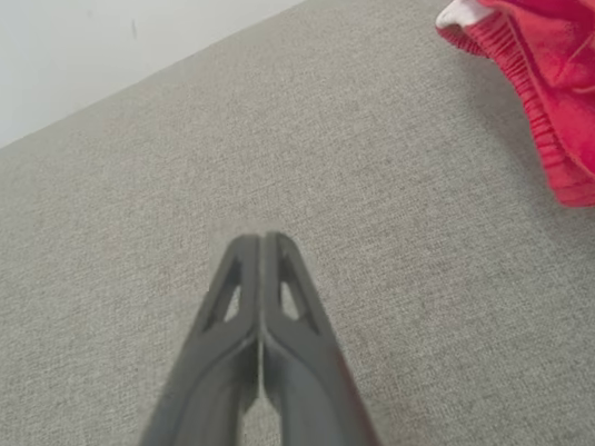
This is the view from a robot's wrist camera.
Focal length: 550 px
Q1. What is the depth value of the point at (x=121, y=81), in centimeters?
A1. 63.5 cm.

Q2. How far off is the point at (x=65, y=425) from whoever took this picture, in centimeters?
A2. 21.2 cm, roughly.

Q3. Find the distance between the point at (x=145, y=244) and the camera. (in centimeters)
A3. The depth is 26.6 cm.

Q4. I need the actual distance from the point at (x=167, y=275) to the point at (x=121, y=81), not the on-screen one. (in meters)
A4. Around 0.458 m, point to point.

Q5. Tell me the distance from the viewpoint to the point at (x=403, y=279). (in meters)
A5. Its depth is about 0.200 m.

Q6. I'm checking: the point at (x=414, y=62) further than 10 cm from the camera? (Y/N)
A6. Y

